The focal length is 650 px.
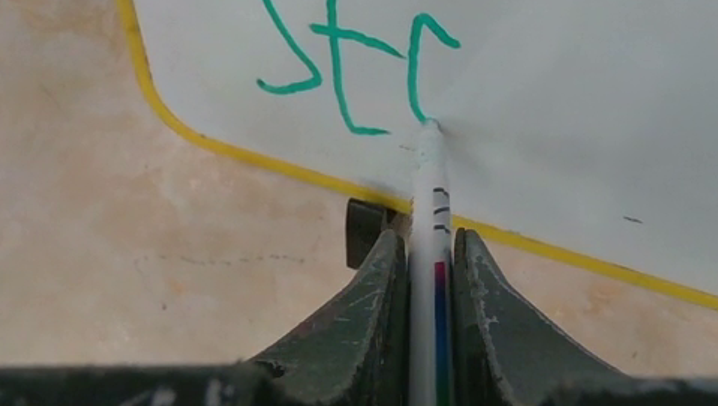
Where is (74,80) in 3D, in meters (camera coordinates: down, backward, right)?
(-0.053, -0.291, -0.119)

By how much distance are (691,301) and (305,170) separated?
0.475 ft

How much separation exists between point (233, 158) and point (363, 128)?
7.5cm

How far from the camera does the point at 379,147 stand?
0.221m

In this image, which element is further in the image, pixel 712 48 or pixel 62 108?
pixel 62 108

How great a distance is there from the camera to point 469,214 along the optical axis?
0.226m

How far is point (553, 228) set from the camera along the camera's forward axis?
0.214 meters

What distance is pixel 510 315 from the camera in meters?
0.092

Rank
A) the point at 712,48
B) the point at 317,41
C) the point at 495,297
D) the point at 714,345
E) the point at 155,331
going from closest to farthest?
the point at 495,297 → the point at 712,48 → the point at 317,41 → the point at 714,345 → the point at 155,331

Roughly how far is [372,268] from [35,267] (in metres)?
0.214

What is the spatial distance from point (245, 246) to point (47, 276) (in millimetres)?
82

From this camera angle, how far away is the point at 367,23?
0.189m

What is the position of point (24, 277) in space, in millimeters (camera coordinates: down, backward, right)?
(29, -284, -132)

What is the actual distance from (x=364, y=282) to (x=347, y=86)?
0.113 meters

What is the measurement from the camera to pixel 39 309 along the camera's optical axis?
0.281 m

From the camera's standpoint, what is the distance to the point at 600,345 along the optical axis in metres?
0.234

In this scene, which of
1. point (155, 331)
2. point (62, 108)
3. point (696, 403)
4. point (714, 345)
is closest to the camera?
point (696, 403)

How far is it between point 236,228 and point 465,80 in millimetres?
121

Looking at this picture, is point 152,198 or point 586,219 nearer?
point 586,219

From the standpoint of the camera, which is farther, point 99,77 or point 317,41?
point 99,77

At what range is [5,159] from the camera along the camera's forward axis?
293 mm

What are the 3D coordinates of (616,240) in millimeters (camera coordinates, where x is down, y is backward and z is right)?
(13, -206, 85)

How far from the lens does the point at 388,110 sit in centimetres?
20.8
